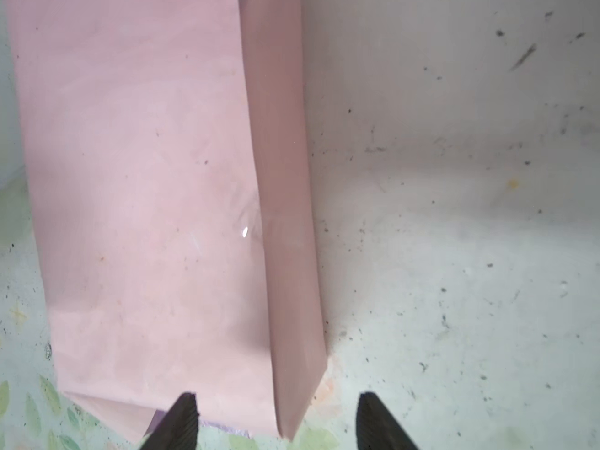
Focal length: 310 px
Query: What's the offset between my fingertips and the pink paper seen at (176,280), per axis of my own frame?
A. left: 2 inches, then up: 1 inch, then forward: 2 inches
B. right: 2 inches, then up: 1 inch, then forward: 2 inches
Result: A
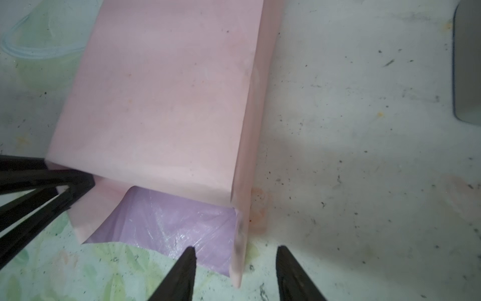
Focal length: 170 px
Query: What's the offset between my fingertips and the pink paper seen at (159,123), per axis of my own frame?
A. right: 2 inches, then up: 2 inches, then forward: 2 inches
B. left: 2 inches, then up: 2 inches, then forward: 2 inches
C. left: 2 inches, then down: 2 inches, then forward: 2 inches
D. right: 2 inches, then down: 2 inches, then forward: 2 inches
Result: B
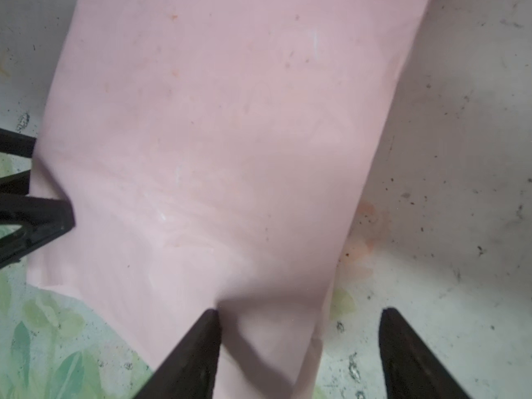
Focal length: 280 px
Query: What's the offset between my fingertips and the pink paper seen at (248,15), per axis of my own frame?
A. left: 1 inch, then down: 3 inches, then forward: 2 inches
B. left: 1 inch, then up: 3 inches, then forward: 2 inches
Result: B
